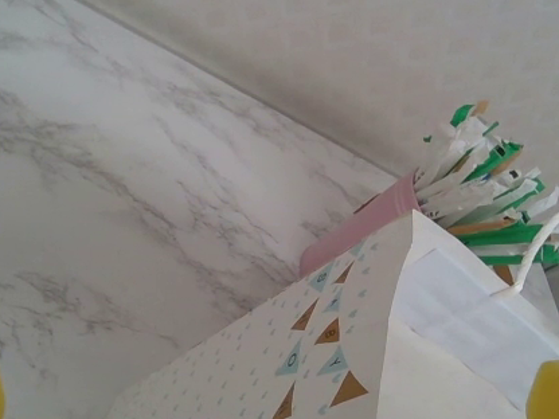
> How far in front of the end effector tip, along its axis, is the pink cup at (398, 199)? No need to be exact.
14 inches or so.
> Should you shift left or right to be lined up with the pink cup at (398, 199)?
Should be right.
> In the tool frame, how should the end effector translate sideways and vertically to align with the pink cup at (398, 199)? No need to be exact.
It's 4 inches right and 5 inches down in the gripper's frame.
